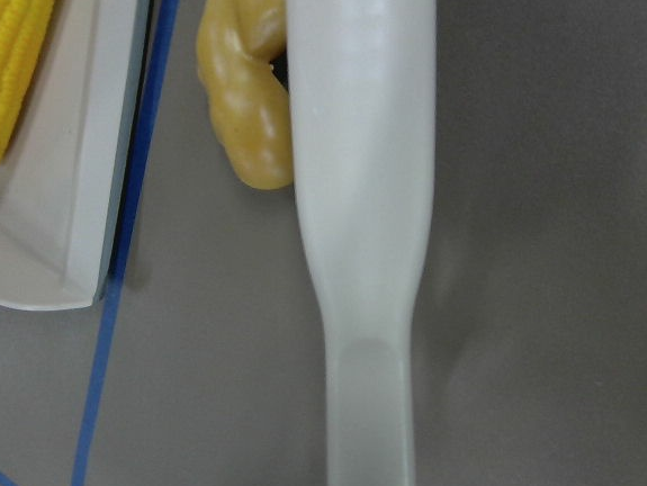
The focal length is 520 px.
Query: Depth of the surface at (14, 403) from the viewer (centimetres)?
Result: 33.6 centimetres.
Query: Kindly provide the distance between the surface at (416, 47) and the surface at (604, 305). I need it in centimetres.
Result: The distance is about 12.2 centimetres.
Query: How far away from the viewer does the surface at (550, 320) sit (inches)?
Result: Looks like 7.4 inches.
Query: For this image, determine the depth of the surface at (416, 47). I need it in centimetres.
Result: Approximately 11.3 centimetres.
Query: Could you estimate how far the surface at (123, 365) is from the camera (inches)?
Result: About 11.3 inches.
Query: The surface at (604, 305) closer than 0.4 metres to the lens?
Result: yes
